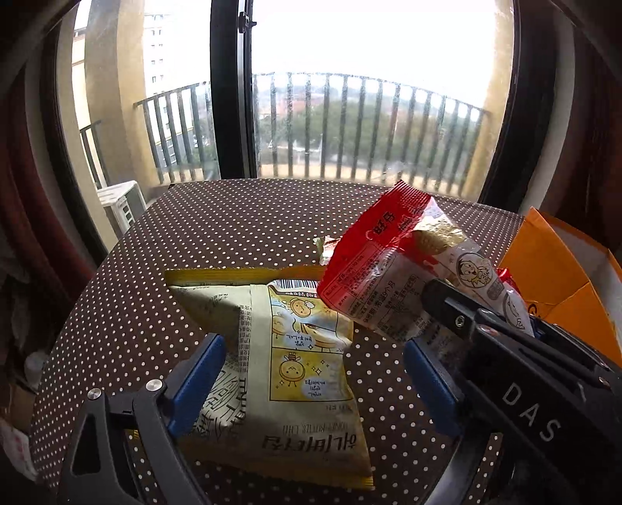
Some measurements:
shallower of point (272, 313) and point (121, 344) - Point (272, 313)
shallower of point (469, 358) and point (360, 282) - Point (469, 358)
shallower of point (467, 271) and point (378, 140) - Point (467, 271)
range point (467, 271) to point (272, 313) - 10 centimetres
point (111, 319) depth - 20 centimetres
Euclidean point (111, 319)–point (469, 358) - 32 centimetres
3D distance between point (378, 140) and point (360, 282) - 56 centimetres
